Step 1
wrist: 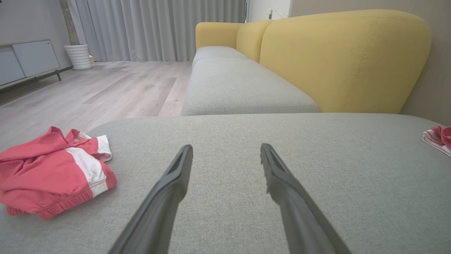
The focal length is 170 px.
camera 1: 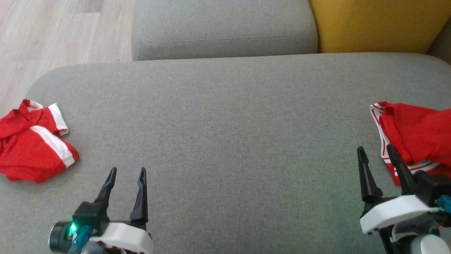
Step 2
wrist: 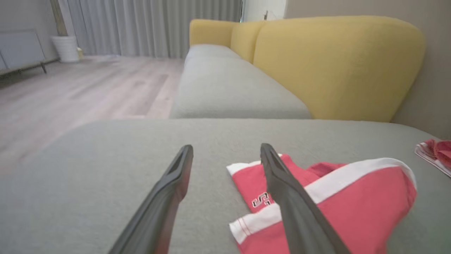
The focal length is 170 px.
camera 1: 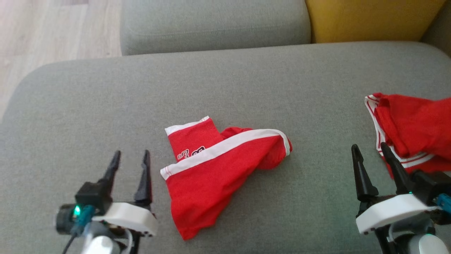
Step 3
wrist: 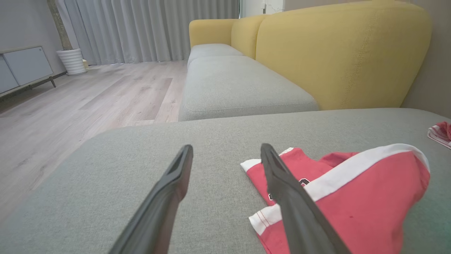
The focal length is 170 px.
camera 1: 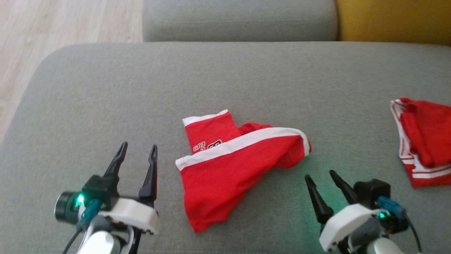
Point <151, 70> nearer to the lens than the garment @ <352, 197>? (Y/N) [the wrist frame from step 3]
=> N
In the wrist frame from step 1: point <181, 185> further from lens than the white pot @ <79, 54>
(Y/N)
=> N
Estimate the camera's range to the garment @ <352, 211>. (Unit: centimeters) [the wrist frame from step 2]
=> 17.9 cm
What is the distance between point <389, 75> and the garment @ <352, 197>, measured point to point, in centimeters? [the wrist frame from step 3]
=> 64.9 cm
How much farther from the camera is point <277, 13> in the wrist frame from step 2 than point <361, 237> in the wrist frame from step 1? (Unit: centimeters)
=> 154.8 cm
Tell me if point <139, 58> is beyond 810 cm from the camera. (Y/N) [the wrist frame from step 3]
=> N
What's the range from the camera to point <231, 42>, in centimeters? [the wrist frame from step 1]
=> 263.6 cm
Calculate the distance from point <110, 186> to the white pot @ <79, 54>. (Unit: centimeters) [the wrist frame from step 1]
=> 347.1 cm
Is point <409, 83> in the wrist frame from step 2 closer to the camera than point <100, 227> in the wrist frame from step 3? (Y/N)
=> N
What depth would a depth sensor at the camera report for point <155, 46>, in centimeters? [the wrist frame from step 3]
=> 333.1 cm
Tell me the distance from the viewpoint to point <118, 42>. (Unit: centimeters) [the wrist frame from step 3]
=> 322.7 cm
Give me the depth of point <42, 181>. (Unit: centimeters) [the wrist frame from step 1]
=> 21.2 cm
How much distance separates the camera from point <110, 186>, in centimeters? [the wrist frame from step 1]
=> 24.1 cm
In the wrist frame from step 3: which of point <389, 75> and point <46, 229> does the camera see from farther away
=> point <389, 75>
